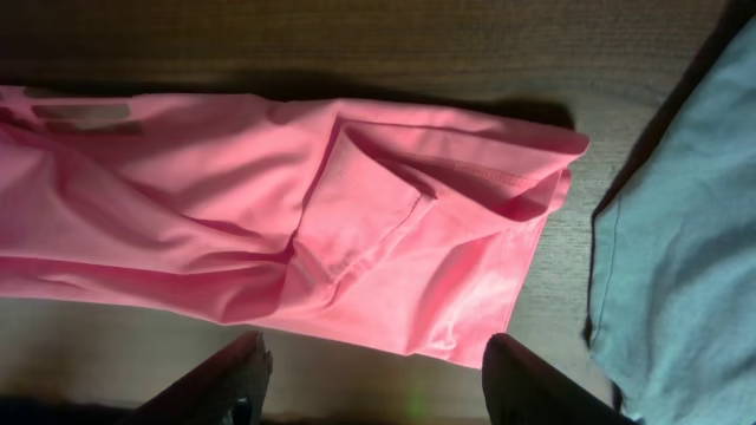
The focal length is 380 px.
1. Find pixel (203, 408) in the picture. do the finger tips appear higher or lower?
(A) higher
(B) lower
A
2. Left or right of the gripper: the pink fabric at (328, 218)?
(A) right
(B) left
B
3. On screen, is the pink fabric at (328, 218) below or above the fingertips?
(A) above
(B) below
A
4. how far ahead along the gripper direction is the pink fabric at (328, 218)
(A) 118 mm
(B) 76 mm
A
